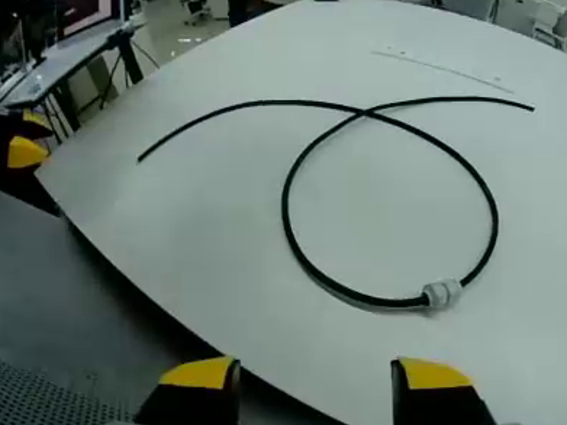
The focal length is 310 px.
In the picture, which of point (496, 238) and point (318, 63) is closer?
point (496, 238)

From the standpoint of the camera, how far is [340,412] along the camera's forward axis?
0.18 meters

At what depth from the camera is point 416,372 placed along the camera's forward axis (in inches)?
3.48

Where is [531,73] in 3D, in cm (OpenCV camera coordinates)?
(54.9, -33.4, 47.3)

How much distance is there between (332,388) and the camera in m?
0.19

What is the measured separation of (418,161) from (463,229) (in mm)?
101

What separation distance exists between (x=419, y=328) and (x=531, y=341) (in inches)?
4.10

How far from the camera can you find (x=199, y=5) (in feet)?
12.94

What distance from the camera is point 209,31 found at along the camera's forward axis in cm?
356.4

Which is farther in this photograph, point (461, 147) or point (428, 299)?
point (461, 147)

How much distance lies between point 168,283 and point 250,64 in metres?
0.46

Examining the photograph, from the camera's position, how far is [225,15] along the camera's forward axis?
3.75 metres

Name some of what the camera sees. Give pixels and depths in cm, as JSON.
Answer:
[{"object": "gland", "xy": [441, 295], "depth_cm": 20.4}]

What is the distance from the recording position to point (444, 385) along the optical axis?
7.8 centimetres

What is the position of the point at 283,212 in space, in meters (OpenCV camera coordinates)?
(0.000, 0.000, 0.292)

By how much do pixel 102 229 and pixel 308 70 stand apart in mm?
414

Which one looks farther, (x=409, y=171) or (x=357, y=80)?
(x=357, y=80)

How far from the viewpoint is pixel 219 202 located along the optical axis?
32.0cm
